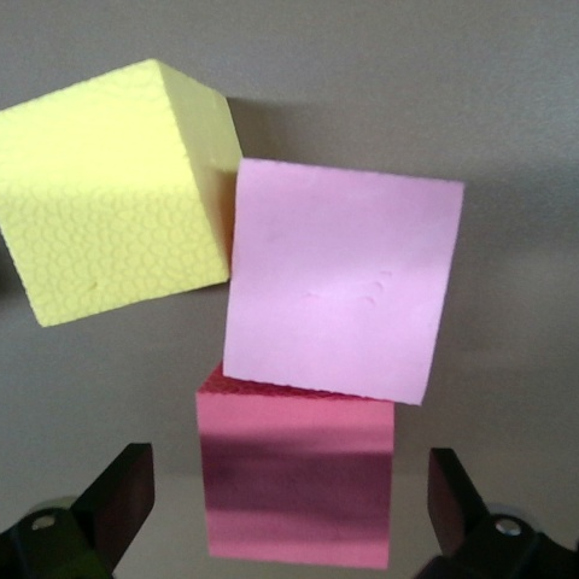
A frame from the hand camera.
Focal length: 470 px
<question>Should I tell a person facing the camera to turn to their left from the yellow block located at (106, 175) to find the pink block located at (297, 461)?</question>
<answer>yes</answer>
<question>When swapping the yellow block located at (106, 175) and the pink block located at (297, 461), which object travels toward the right of the frame: the pink block located at (297, 461) or the yellow block located at (106, 175)?</question>
<answer>the yellow block</answer>
